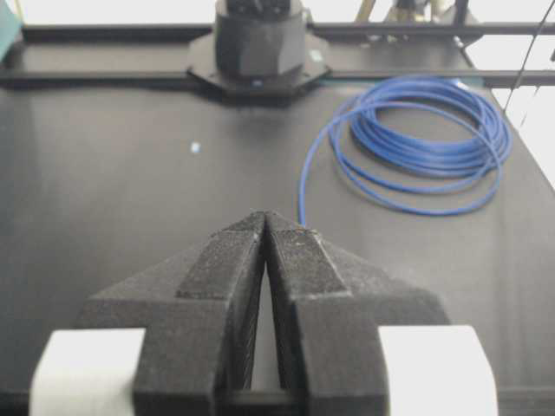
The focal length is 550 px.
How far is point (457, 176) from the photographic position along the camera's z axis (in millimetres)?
624

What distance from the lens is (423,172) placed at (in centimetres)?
62.5

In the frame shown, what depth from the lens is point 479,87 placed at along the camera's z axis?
783 millimetres

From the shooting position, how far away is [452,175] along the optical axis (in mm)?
621

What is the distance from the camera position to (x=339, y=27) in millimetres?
904

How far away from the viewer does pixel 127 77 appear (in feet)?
2.552

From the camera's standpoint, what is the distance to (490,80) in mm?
776

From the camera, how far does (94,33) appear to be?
0.894m

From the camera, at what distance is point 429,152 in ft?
2.080
